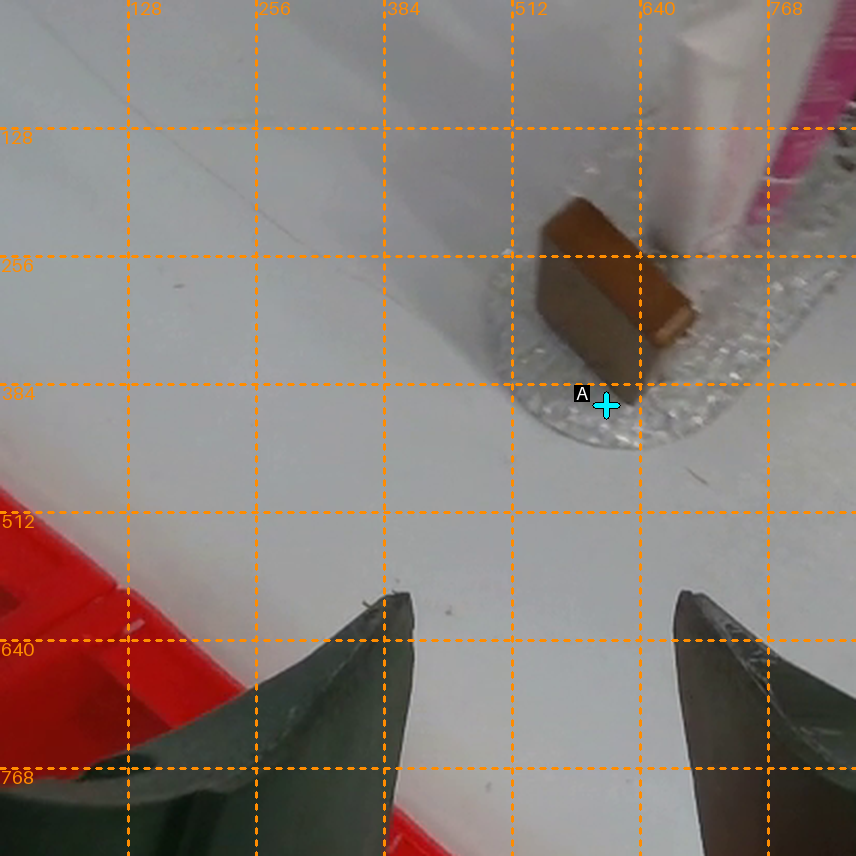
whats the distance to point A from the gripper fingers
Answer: 204 mm.
